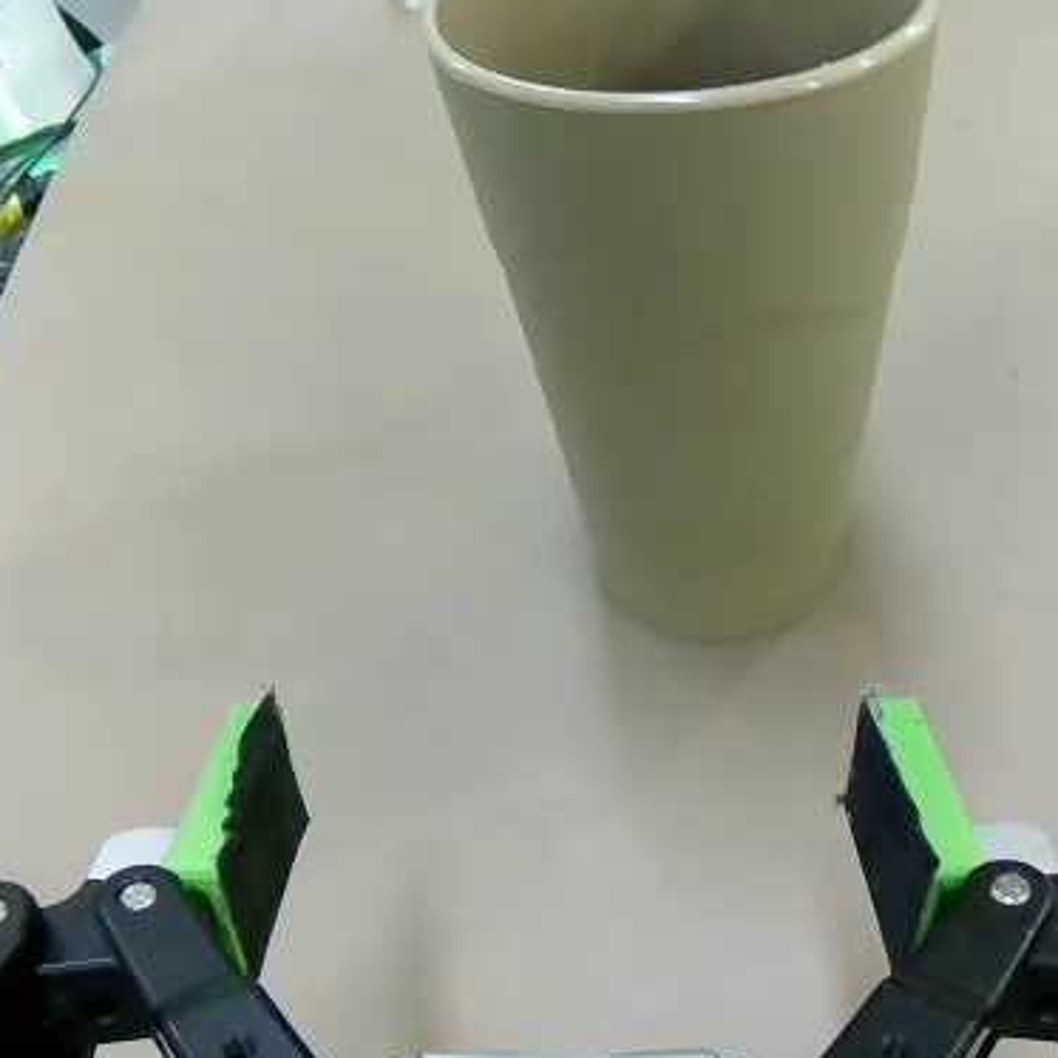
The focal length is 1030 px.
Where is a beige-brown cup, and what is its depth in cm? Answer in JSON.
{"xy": [673, 251], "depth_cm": 15.5}
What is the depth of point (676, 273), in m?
0.158
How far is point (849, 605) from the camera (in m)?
0.256
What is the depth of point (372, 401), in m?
0.328
